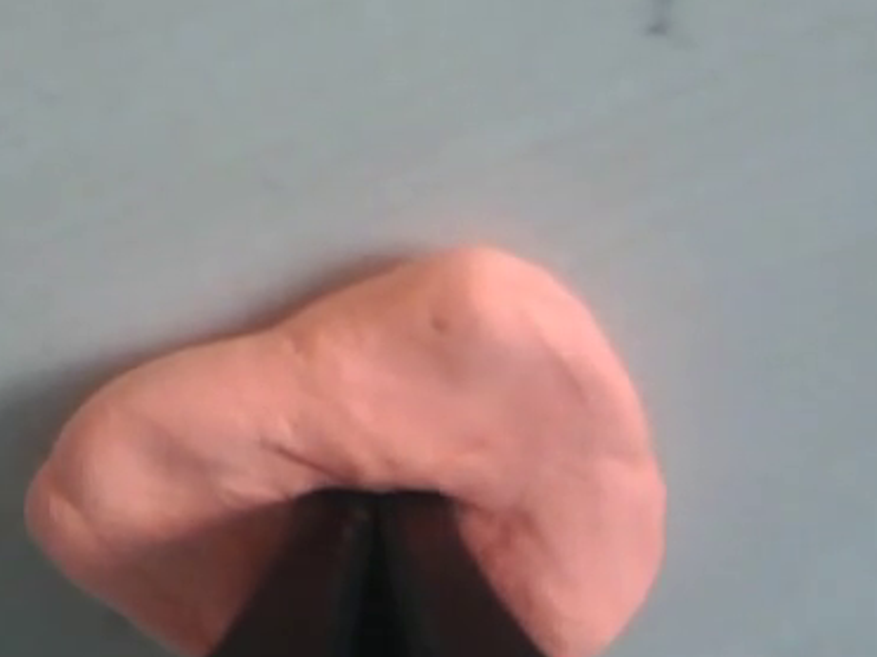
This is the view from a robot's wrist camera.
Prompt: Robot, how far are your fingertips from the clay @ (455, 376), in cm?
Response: approx. 2.4 centimetres

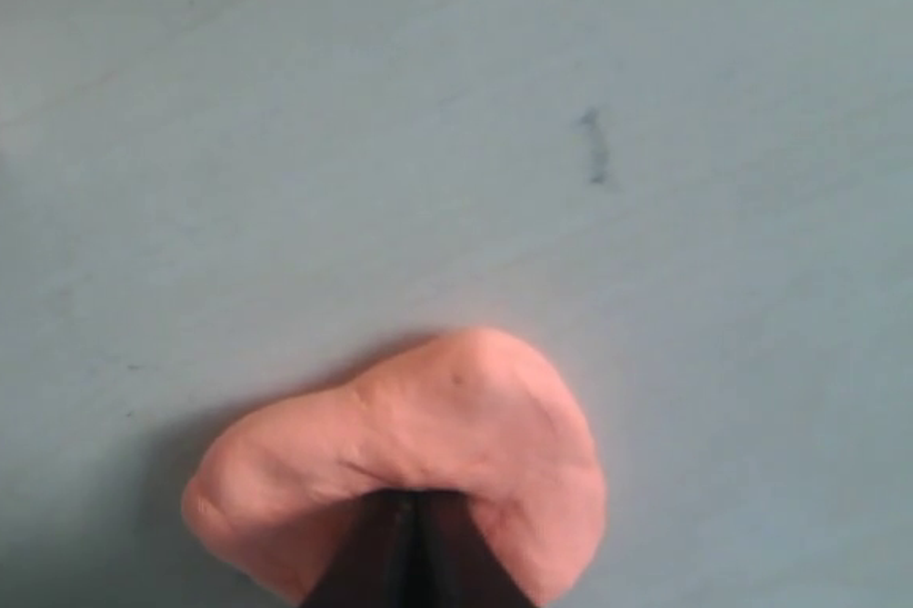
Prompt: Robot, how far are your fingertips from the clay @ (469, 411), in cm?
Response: approx. 2.5 centimetres

